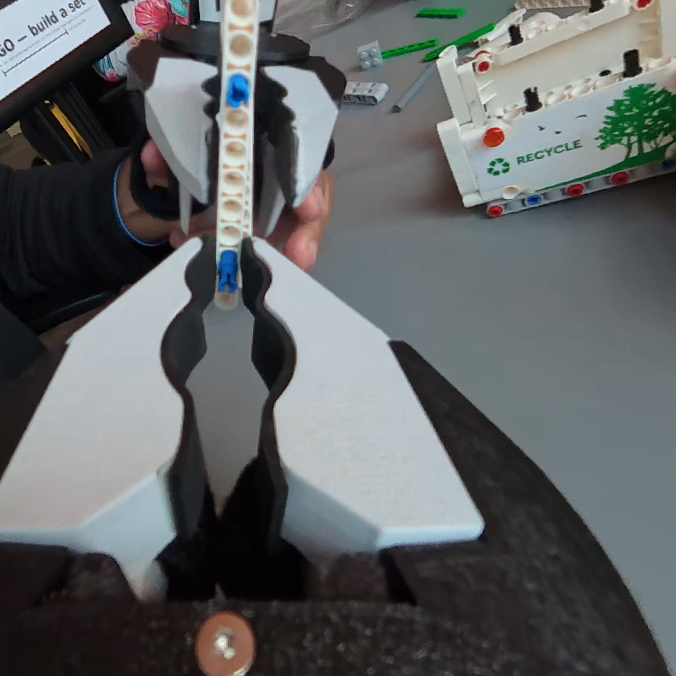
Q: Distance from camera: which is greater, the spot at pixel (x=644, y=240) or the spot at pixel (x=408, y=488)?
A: The spot at pixel (x=644, y=240).
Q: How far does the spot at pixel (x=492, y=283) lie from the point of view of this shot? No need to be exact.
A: 24 centimetres.
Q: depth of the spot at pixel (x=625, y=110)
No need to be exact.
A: 22 centimetres.
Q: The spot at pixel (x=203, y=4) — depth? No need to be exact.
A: 23 centimetres.
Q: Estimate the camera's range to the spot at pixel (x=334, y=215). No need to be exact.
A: 30 centimetres.
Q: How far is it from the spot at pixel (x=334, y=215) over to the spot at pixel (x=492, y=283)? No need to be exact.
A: 11 centimetres.
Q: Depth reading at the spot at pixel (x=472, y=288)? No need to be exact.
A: 24 centimetres.
